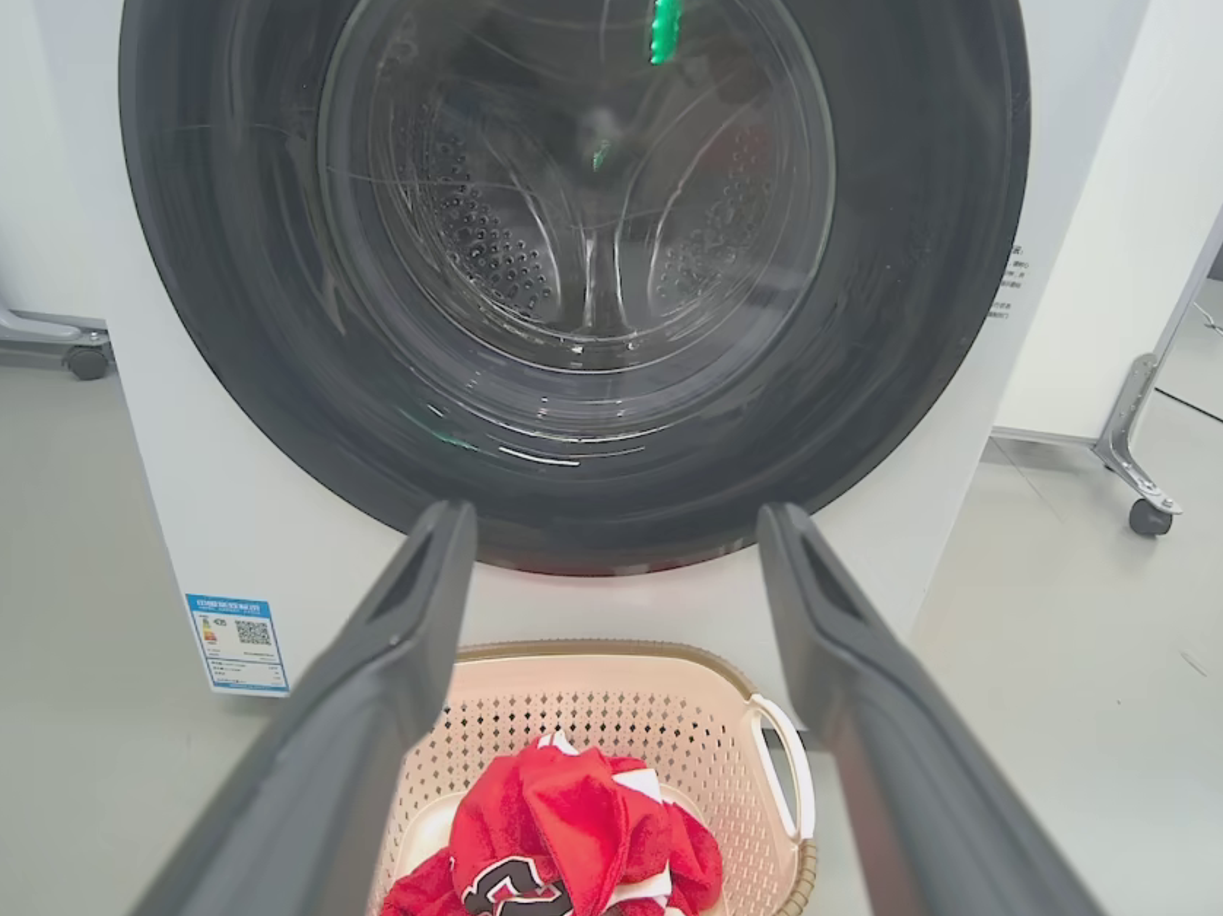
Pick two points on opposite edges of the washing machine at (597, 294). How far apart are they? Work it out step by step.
Real size ≈ 54.8 cm
Endpoints: (104, 294), (1036, 294)
Size in the image = 1036 − 104 = 932 px
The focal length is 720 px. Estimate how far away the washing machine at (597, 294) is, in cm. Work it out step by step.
Distance from the camera = focal length × real size ÷ size in the image = 720 × 54.8 ÷ 932 = 42.3 cm
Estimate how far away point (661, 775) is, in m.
0.501
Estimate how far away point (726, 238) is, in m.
0.436
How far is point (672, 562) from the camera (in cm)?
47.4
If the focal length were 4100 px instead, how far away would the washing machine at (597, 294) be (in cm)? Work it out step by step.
Distance from the camera = focal length × real size ÷ size in the image = 4100 × 54.8 ÷ 932 = 241.1 cm
